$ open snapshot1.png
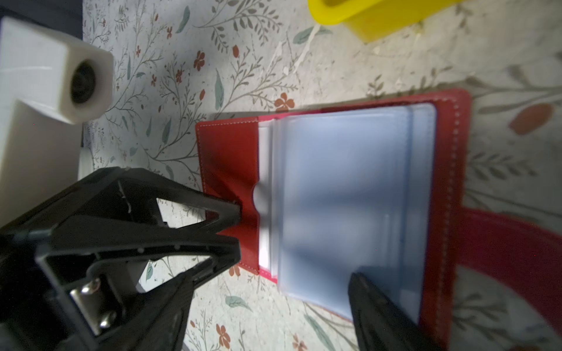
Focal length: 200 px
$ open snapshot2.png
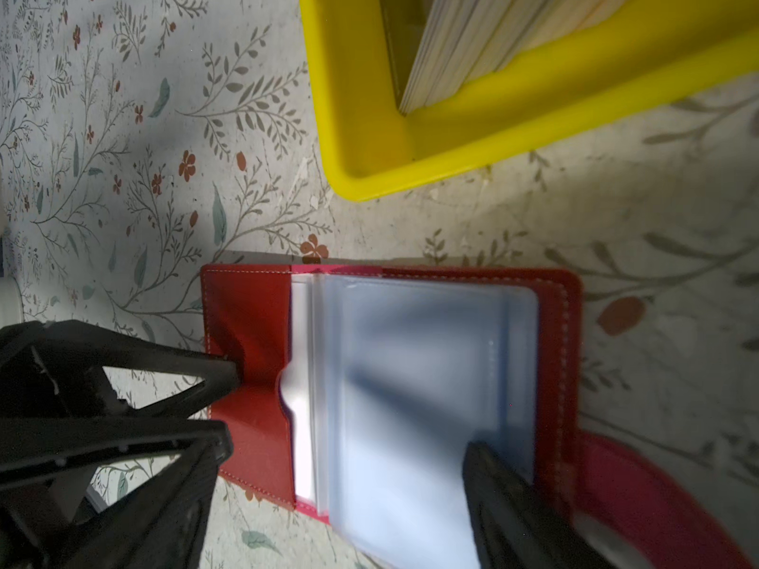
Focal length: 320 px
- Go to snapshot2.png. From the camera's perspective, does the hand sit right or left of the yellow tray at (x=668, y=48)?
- left
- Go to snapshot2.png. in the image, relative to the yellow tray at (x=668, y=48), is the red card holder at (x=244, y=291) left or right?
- left
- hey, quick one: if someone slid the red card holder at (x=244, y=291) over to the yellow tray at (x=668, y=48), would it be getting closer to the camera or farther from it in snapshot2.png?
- closer
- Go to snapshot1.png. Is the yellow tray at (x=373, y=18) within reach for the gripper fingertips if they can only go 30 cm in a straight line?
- yes
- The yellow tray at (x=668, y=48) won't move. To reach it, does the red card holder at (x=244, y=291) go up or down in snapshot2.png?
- up
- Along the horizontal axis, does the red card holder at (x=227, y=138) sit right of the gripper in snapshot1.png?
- no
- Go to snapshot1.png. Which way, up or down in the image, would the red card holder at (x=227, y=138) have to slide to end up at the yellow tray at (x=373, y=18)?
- up
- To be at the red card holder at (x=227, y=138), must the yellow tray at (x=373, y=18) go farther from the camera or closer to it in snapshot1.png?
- farther
